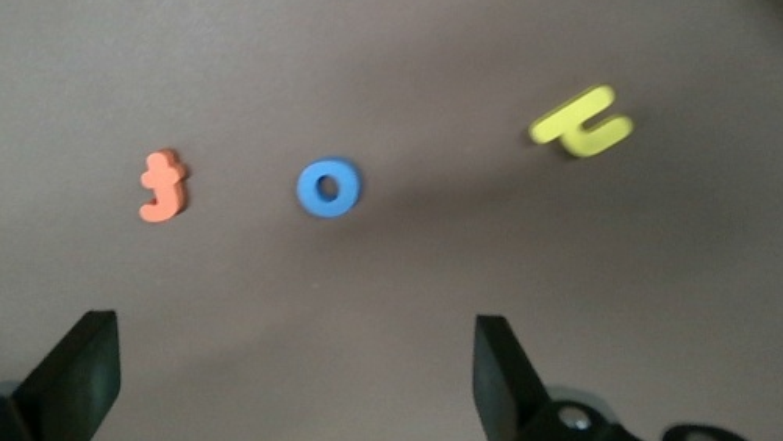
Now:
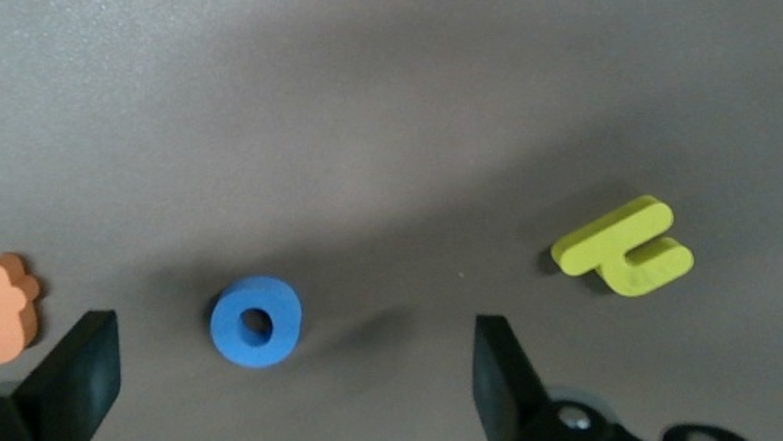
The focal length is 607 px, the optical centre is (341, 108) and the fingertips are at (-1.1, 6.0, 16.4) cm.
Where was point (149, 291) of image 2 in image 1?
[257, 170]
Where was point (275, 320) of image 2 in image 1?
[341, 184]
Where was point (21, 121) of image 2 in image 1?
[170, 59]
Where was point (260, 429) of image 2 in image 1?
[334, 264]
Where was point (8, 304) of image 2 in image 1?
[167, 179]
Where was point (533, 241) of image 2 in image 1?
[516, 121]
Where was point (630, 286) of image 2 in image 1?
[585, 149]
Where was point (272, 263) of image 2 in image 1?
[338, 147]
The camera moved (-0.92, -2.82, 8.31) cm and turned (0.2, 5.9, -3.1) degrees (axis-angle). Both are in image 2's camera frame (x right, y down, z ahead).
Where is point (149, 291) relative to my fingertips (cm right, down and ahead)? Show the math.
Same point in image 1: (257, 170)
Lens distortion: small
With the camera's turn undone = (257, 170) rotated by (-0.2, -5.9, 3.1) degrees = (189, 167)
Shift in y = 167 - 291 = -124 px
Pixels from centre = 167 - 108 = 59 px
Depth = (focal length * move down - pixels from centre * move ahead) / shift = (607 * (-2.82) - 59 * 8.31) / (-124) = (-1711.74 - 490.29) / (-124) = -2202.03 / (-124) = 17.8 cm
Right of the camera = (x - centre x) * depth / focal length = (149 - 341) * 17.8 / 607 = -5.6 cm
Down from the camera = (y - centre y) * depth / focal length = (291 - 108) * 17.8 / 607 = 5.4 cm
From the fingertips = (right, down, depth) - fingertips = (-5.6, 5.4, 17.8) - (-1.1, 6.0, 16.4) = (-4.5, -0.6, 1.4) cm
Between the fingers? maybe
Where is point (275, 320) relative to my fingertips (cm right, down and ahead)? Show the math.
Same point in image 1: (341, 184)
Lens distortion: small
With the camera's turn undone = (341, 184) rotated by (-0.2, -5.9, 3.1) degrees = (274, 185)
Shift in y = 185 - 320 = -135 px
Pixels from centre = 185 - 108 = 77 px
Depth = (focal length * move down - pixels from centre * move ahead) / shift = (607 * (-2.82) - 77 * 8.31) / (-135) = (-1711.74 - 639.87) / (-135) = -2351.61 / (-135) = 17.4 cm
Right of the camera = (x - centre x) * depth / focal length = (275 - 341) * 17.4 / 607 = -1.9 cm
Down from the camera = (y - centre y) * depth / focal length = (320 - 108) * 17.4 / 607 = 6.1 cm
From the fingertips = (right, down, depth) - fingertips = (-1.9, 6.1, 17.4) - (-1.1, 6.0, 16.4) = (-0.8, 0.1, 1.0) cm
Between the fingers? maybe
